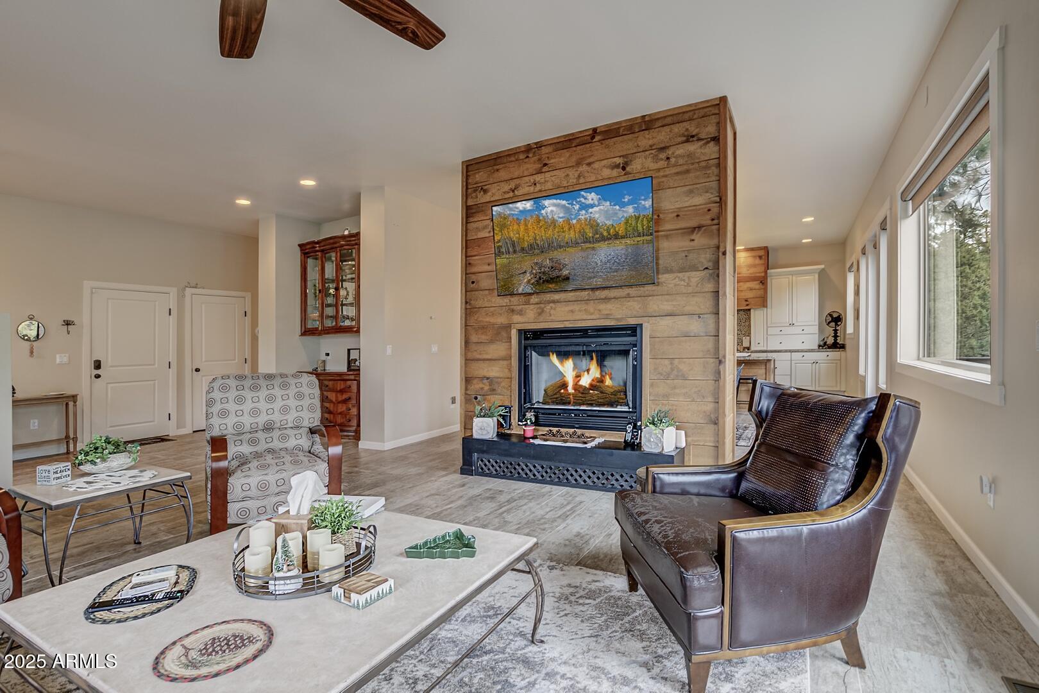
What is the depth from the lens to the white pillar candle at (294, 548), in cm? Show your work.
Opposite edges: (288, 532), (302, 569)
Real size parallel to the image plane ≈ 12.5 cm
Size in the image = √((302 - 288)² + (569 - 532)²) = 40 px
Focal length ≈ 430 px
Depth = focal length × real size / size in the image = 430 × 12.5 / 40 = 134.4 cm
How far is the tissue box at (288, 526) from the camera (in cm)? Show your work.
Opposite edges: (270, 520), (310, 523)
Real size parallel to the image plane ≈ 14.3 cm
Size in the image = √((310 - 270)² + (523 - 520)²) = 40 px
Depth = focal length × real size / size in the image = 430 × 14.3 / 40 = 153.7 cm
